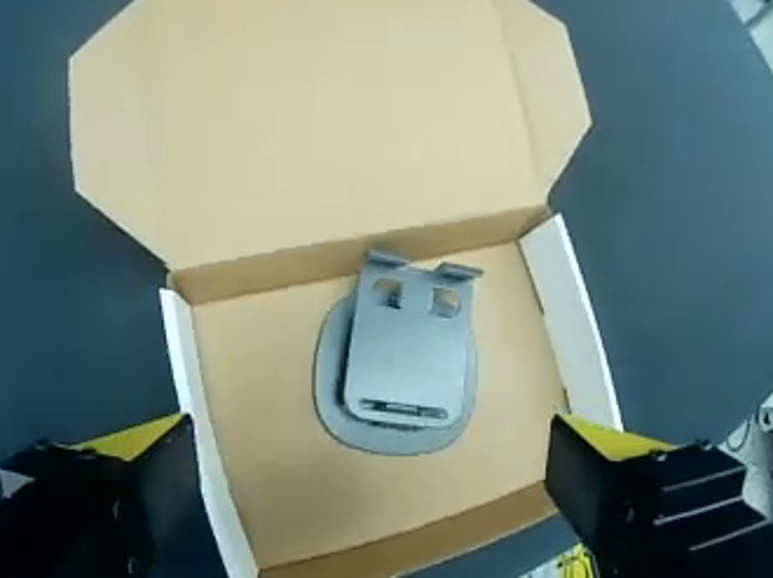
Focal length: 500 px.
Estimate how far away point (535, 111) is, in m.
0.25
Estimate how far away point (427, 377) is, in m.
0.24
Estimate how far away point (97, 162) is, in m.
0.19
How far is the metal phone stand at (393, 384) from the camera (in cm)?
25.7
